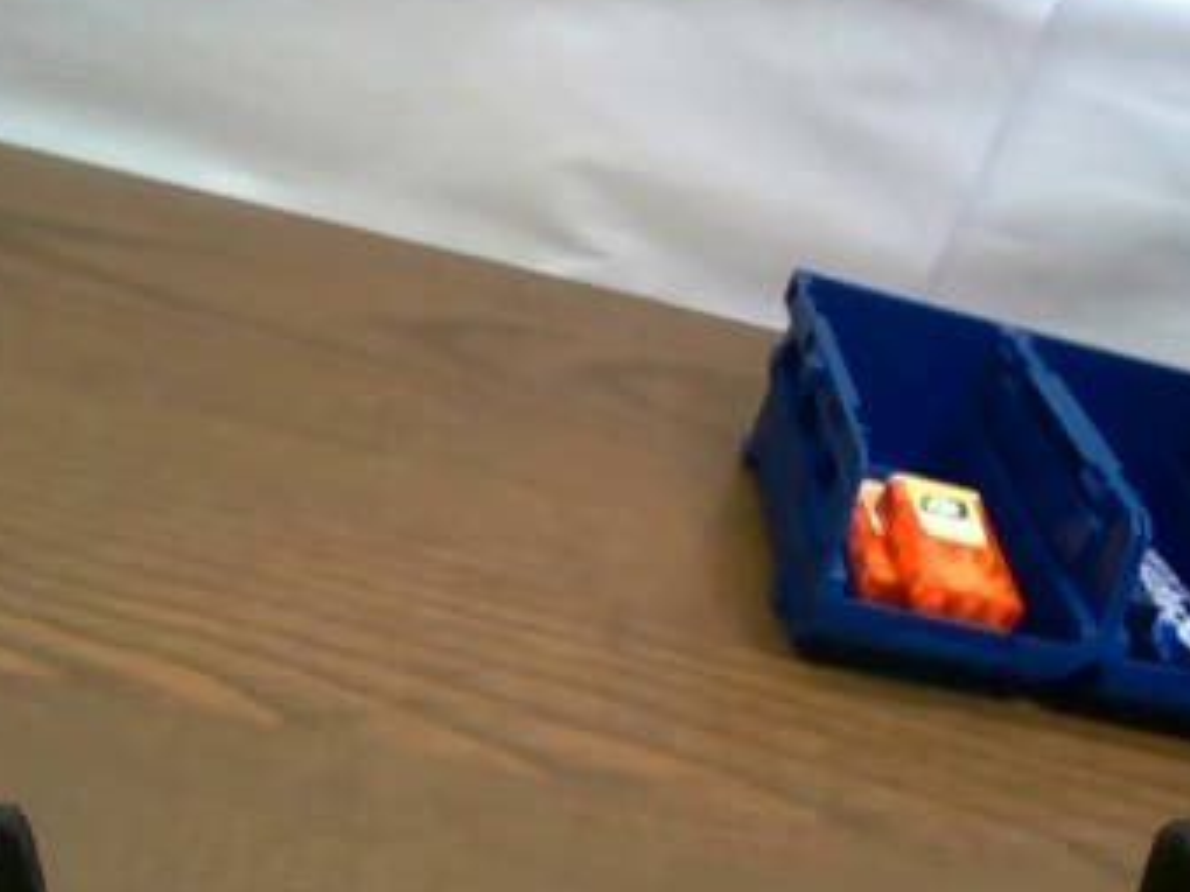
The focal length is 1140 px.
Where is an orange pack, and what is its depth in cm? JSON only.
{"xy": [953, 571], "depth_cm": 38.0}
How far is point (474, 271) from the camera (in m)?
0.587
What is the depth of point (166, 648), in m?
0.325
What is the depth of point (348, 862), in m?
0.282
